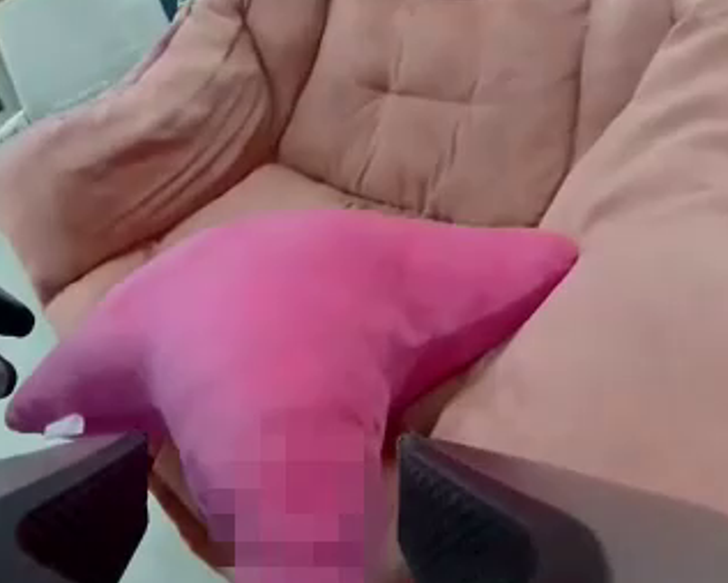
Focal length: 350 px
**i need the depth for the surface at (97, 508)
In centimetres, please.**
5.1

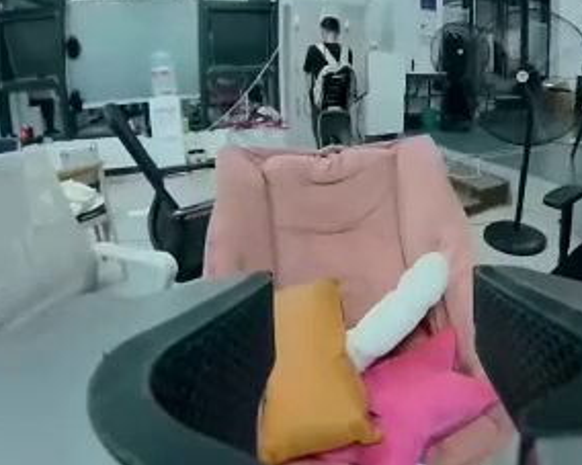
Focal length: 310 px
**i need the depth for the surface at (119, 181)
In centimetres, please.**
334.0

